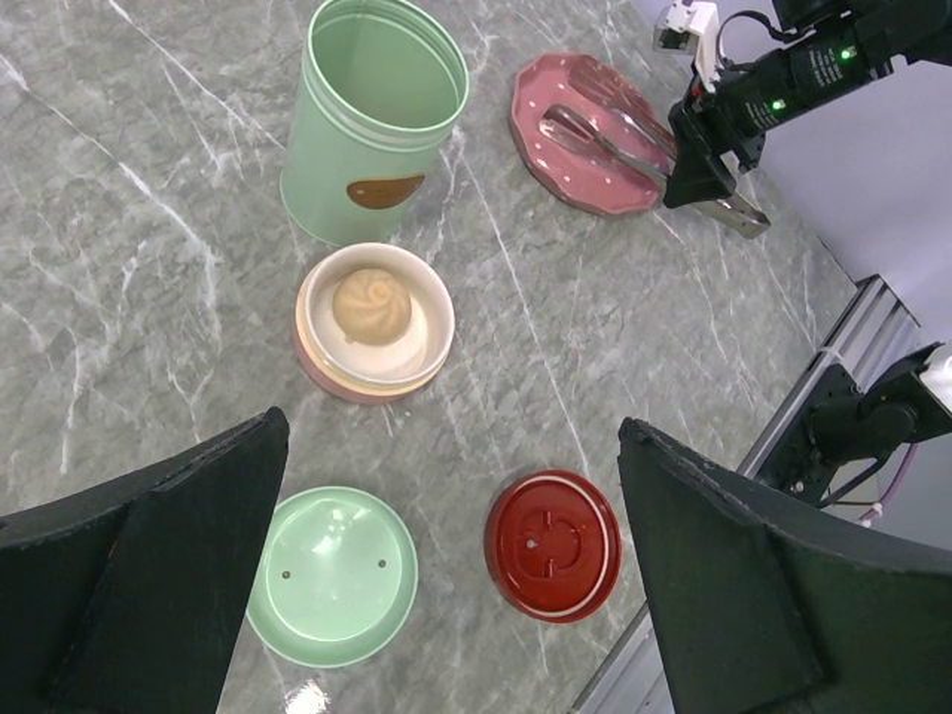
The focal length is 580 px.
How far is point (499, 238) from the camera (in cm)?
54.7
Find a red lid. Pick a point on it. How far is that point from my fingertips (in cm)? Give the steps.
Where the fingertips would meet: pixel (450, 430), depth ≈ 14.9 cm
Red lid: pixel (554, 542), depth ≈ 47.2 cm
Ahead = object depth − fingertip depth = 47.2 − 14.9 = 32.3 cm
Right of the fingertips ≈ 7.1 cm
Down from the fingertips ≈ 13.0 cm
Straight-line distance = √(ahead² + right² + down²) = √(32.3² + 7.1² + 13.0²) = 35.5 cm
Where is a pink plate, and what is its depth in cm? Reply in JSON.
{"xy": [583, 174], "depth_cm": 60.3}
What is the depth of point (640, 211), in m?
0.633
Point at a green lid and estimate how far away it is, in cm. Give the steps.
Pixel: (335, 583)
Edges: (312, 666), (362, 491)
Size in the image = √((362 − 312)² + (666 − 491)²) = 182 px
Physical size ≈ 11.3 cm
Distance from the camera = focal length × physical size / size in the image = 580 × 11.3 / 182 = 36.0 cm
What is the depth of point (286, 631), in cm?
37.7
